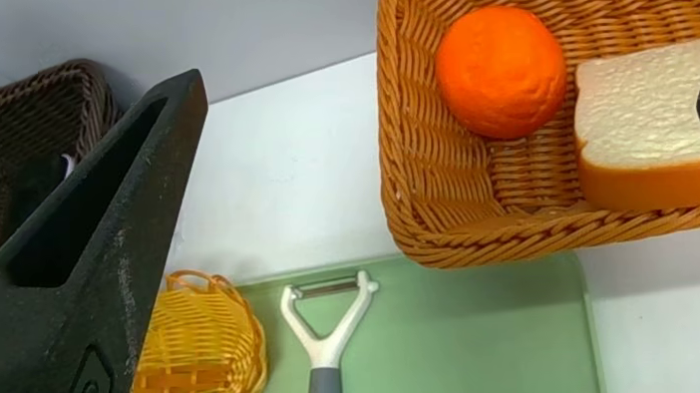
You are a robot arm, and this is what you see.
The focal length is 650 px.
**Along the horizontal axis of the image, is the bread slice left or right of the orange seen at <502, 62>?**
right

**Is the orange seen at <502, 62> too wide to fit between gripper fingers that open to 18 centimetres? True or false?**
false

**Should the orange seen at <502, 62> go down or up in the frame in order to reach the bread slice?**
down

